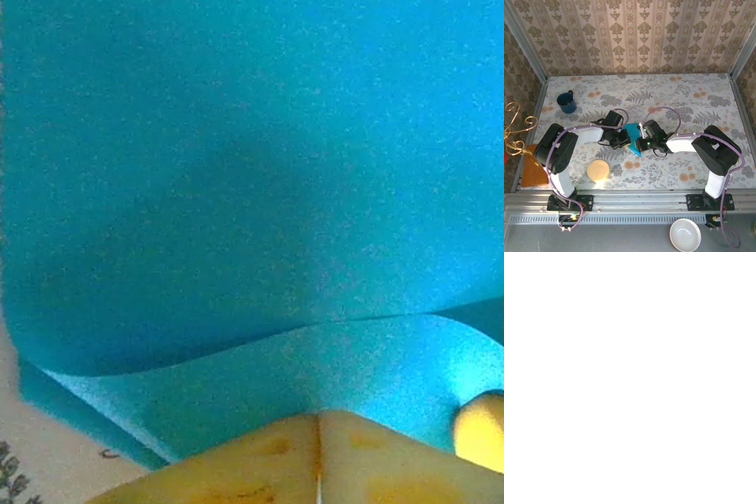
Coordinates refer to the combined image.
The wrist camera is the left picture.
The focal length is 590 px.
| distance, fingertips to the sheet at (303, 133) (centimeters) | 5 |
